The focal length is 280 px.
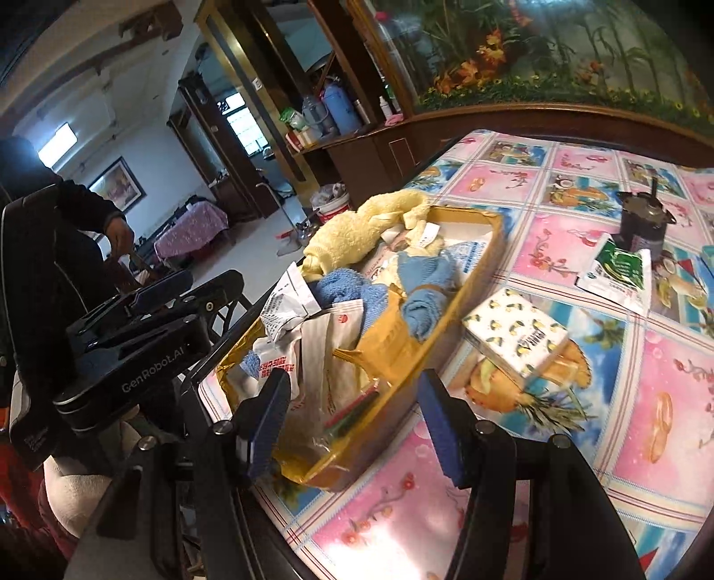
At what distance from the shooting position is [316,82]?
5.528 ft

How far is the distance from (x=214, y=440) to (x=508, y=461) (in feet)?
0.28

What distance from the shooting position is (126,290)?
1.08 m

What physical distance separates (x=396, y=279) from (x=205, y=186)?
16.759 ft

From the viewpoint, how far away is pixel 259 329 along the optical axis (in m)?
0.29

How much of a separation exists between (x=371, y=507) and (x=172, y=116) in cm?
542.1

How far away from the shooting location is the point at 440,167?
0.46m

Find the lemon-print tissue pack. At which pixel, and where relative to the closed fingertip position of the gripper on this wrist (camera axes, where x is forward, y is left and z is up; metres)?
(512, 335), offset (0.042, -0.112, 0.014)

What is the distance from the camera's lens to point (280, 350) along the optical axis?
24.4cm

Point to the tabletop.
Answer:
(616, 453)

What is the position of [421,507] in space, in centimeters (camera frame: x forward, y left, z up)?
(13.7, -4.3, -13.1)

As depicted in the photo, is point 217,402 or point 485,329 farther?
point 217,402

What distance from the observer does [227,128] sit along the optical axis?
2842 millimetres

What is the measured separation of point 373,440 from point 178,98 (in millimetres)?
4972

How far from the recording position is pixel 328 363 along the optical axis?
0.21 m

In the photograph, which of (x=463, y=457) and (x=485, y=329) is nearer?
(x=463, y=457)

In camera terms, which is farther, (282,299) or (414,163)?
(414,163)

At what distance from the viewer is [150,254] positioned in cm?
352.5

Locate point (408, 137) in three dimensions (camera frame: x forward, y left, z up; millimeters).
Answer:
(1307, -301, 915)
